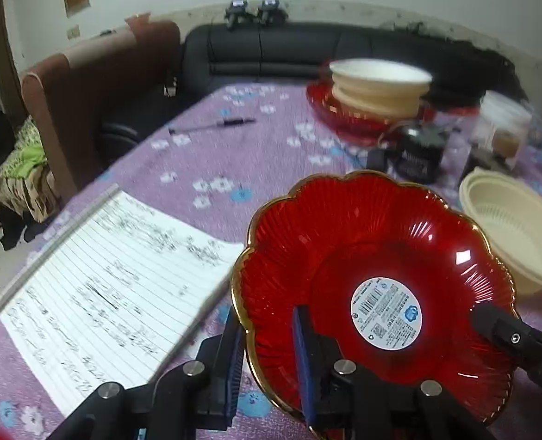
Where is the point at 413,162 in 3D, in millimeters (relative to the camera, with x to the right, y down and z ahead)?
(161, -67, 291)

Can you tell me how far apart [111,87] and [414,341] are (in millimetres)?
1431

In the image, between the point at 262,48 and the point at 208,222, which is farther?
the point at 262,48

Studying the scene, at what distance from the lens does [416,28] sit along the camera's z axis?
1056 mm

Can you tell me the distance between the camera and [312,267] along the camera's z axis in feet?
0.498

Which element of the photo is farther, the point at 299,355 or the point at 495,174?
the point at 495,174

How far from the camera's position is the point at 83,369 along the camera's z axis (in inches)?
5.77

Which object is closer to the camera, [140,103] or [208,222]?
[208,222]

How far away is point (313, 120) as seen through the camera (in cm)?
42.1

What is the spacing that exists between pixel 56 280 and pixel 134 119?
1.098m

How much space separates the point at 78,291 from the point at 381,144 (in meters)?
0.363

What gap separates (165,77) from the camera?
1409 mm

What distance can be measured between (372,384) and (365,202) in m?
0.125

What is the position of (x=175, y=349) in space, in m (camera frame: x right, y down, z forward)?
(-0.063, 0.085, 0.166)

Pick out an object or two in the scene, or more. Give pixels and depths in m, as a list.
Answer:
- notebook [110, 287]: 0.199 m
- pen [216, 124]: 0.416 m
- purple tablecloth [271, 156]: 0.345 m
- red plate [368, 258]: 0.164 m

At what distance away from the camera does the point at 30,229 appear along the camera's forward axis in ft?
4.363

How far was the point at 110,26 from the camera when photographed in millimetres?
1447

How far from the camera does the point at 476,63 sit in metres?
0.941
